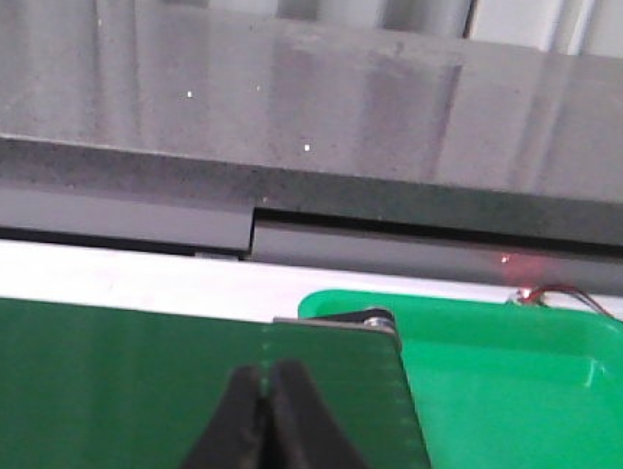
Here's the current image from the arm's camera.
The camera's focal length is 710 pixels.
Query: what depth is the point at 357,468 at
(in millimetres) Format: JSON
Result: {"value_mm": 81}
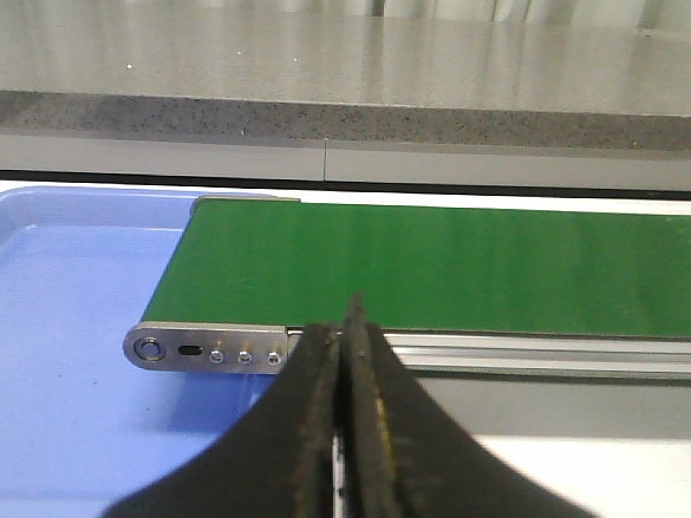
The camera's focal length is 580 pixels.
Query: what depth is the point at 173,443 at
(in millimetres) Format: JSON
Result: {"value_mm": 320}
